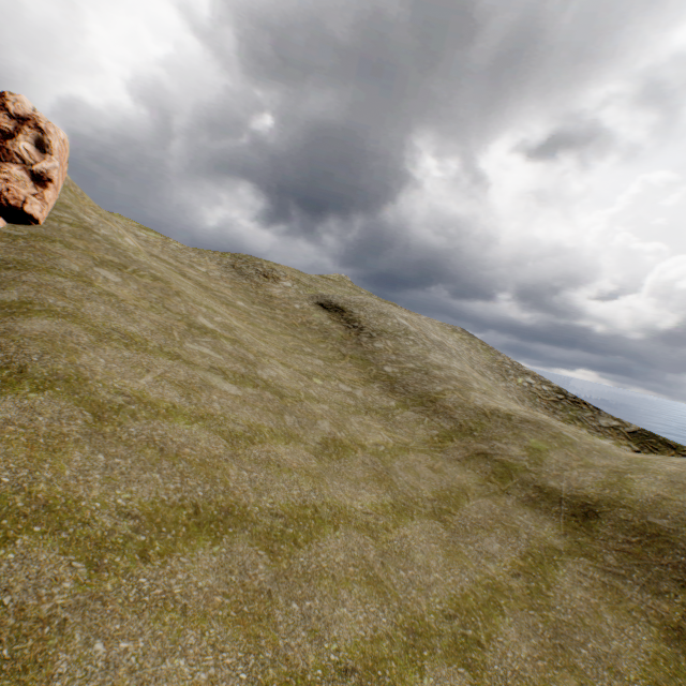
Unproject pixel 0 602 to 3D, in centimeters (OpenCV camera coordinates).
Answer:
(-421, 319, 421)

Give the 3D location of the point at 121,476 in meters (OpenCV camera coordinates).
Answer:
(-4.21, 2.54, 6.52)

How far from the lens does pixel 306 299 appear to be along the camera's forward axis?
113ft

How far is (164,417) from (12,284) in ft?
20.5

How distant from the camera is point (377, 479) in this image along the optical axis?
460 inches

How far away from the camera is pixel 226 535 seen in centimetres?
681

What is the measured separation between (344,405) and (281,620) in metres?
10.7

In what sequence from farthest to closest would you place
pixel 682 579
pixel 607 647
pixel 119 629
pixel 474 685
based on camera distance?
pixel 682 579, pixel 607 647, pixel 474 685, pixel 119 629

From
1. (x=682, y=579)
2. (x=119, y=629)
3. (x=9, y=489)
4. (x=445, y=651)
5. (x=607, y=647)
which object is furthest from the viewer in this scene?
(x=682, y=579)

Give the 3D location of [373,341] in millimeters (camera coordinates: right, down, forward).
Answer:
(2387, -126, 26797)

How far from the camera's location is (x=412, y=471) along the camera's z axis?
43.0 feet

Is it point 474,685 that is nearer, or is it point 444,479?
point 474,685

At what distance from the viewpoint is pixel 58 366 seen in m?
7.71

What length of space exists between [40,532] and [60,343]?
4.98m

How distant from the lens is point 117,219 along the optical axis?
33844mm

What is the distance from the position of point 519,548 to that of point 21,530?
11.9 metres

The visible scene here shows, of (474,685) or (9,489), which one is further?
(474,685)

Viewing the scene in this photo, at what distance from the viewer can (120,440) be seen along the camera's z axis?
716cm

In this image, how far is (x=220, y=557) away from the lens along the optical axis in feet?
20.9

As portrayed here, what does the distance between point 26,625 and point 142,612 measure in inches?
51.6

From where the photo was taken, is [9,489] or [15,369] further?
[15,369]

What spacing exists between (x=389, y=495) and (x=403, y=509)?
2.03 ft

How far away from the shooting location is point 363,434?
14391mm
